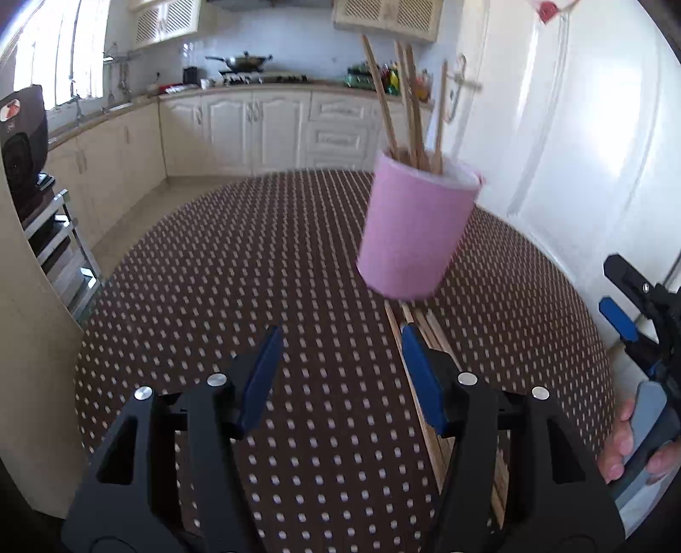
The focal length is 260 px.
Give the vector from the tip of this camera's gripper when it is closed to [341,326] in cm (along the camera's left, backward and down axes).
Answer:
(0.2, -6.4, 1.2)

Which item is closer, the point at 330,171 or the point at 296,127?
the point at 330,171

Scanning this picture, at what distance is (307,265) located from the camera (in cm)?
24.2

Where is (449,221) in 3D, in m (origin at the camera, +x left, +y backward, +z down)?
(-0.074, -0.175, -0.030)

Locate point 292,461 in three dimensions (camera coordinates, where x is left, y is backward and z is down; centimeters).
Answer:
(2.9, -11.6, 11.1)

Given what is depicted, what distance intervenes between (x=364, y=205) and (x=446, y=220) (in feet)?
0.602

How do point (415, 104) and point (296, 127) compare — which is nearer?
point (415, 104)

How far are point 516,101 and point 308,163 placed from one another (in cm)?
151.2

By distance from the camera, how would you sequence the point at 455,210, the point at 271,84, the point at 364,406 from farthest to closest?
1. the point at 271,84
2. the point at 455,210
3. the point at 364,406

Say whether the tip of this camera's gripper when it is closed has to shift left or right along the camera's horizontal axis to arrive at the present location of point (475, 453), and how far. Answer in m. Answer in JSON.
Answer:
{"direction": "right", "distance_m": 0.032}

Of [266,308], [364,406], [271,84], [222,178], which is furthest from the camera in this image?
[222,178]

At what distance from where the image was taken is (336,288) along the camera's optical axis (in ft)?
0.735

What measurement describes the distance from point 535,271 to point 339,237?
0.268 metres

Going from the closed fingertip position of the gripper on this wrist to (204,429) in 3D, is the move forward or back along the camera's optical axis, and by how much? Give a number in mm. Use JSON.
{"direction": "back", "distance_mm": 79}

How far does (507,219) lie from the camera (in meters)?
0.521

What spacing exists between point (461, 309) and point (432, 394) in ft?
0.546

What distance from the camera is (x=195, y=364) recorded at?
150mm

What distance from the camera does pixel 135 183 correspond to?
1.328 metres

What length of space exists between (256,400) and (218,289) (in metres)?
0.153

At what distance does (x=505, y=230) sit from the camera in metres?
0.363

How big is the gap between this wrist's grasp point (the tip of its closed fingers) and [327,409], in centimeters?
5.7

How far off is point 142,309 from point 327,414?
170 millimetres

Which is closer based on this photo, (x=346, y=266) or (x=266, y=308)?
(x=266, y=308)

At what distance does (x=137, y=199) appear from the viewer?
1.394 meters

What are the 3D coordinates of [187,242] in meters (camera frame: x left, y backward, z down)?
(0.163, -0.241, -0.023)

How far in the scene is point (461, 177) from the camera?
0.632ft

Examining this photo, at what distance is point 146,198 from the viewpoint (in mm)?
1496
